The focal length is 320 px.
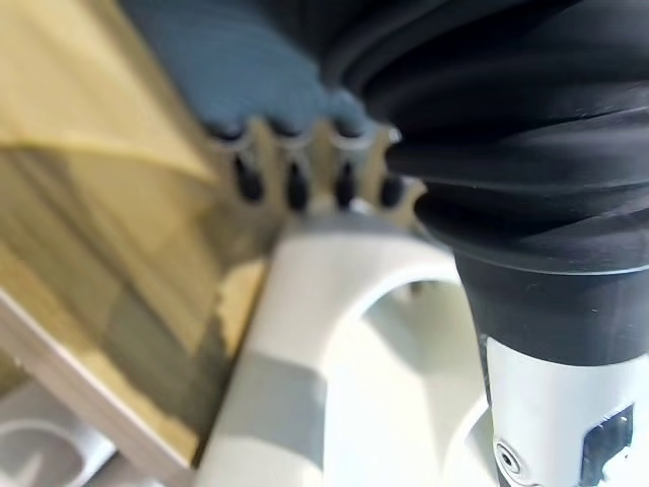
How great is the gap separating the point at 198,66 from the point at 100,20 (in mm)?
88

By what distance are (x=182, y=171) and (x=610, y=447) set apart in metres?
0.152

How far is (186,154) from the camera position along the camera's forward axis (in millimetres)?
133

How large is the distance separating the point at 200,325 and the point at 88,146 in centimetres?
6.9

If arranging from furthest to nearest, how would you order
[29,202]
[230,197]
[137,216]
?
[230,197] → [137,216] → [29,202]

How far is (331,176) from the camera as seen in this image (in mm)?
135

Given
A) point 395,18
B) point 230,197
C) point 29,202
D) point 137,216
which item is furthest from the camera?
point 230,197

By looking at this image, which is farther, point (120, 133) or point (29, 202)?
point (120, 133)

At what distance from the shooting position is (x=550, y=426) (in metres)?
0.071

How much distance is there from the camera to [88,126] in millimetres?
103

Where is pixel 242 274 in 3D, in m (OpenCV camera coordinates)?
(-0.040, 0.006, 0.140)

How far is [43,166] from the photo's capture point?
0.089 meters

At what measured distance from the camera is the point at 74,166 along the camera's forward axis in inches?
3.78

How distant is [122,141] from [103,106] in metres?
0.013

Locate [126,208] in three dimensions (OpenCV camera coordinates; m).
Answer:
(-0.069, -0.018, 0.106)

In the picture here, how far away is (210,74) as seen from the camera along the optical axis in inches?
2.85

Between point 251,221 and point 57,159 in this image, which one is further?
point 251,221

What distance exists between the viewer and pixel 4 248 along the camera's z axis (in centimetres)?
7.8

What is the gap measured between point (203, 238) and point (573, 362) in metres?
0.123

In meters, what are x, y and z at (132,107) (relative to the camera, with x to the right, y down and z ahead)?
(-0.074, -0.058, 0.118)

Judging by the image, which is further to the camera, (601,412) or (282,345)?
(282,345)

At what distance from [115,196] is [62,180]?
1.4 cm

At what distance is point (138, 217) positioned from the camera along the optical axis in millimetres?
109
